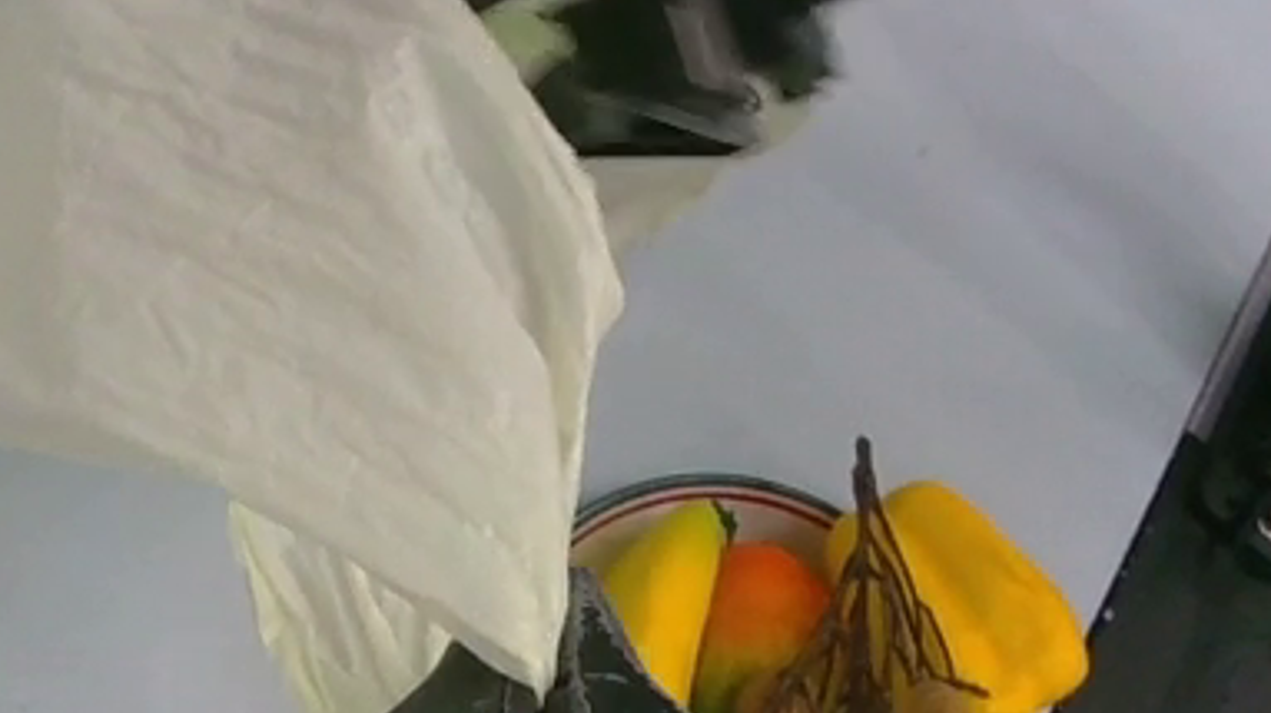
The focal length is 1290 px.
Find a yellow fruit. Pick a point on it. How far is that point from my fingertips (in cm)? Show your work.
Where the fingertips would meet: at (529, 584), depth ≈ 14.9 cm
Yellow fruit: at (658, 585), depth ≈ 38.6 cm
Ahead = object depth - fingertip depth = 38.6 - 14.9 = 23.7 cm
Right of the fingertips ≈ 3.6 cm
Down from the fingertips ≈ 2.9 cm
Distance = sqrt(ahead^2 + right^2 + down^2) = sqrt(23.7^2 + 3.6^2 + 2.9^2) = 24.1 cm
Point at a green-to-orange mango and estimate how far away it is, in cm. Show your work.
Position in the image: (761, 618)
Edge pixels: (707, 617), (790, 658)
Size in pixels = sqrt((790 - 707)^2 + (658 - 617)^2) = 93 px
Real size ≈ 2.9 cm
Depth = focal length * real size / size in pixels = 1290 * 2.9 / 93 = 40.2 cm
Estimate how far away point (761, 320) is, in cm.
50.2
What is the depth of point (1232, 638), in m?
0.523
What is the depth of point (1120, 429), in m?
0.543
